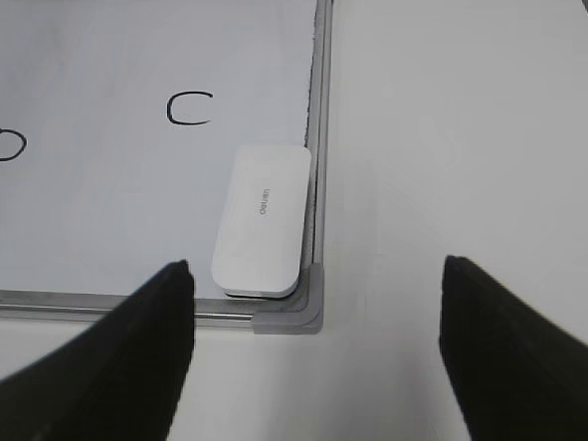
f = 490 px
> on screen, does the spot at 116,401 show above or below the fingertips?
In the picture, the spot at 116,401 is below the fingertips.
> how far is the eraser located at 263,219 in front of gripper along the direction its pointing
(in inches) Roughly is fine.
Close to 8 in.
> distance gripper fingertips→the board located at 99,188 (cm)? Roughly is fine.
34 cm away.
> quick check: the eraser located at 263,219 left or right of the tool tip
From what I can see, left.
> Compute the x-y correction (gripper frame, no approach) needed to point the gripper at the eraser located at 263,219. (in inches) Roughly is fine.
Move 1 in left and 4 in down.
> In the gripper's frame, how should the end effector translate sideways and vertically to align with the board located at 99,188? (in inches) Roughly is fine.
It's 7 in left and 4 in down in the gripper's frame.
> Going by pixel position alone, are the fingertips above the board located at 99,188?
No.
